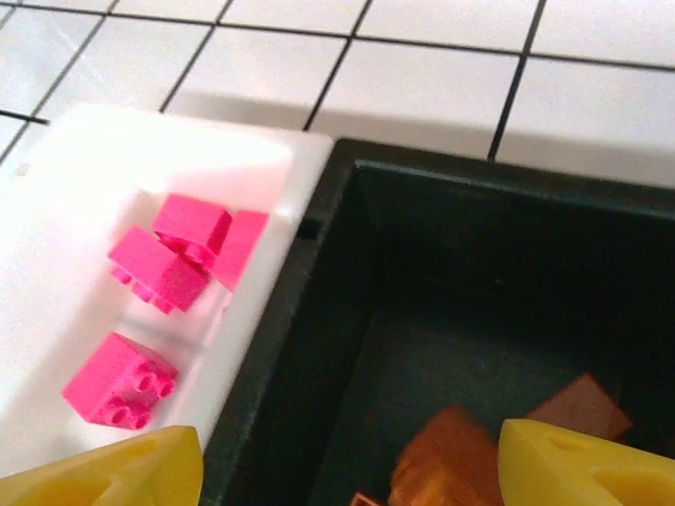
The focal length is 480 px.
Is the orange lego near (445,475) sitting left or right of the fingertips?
Right
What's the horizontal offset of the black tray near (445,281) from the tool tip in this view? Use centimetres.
Right 4 cm
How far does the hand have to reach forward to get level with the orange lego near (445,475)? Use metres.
Approx. 0.03 m
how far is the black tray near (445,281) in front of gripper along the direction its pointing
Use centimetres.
Approx. 11 cm
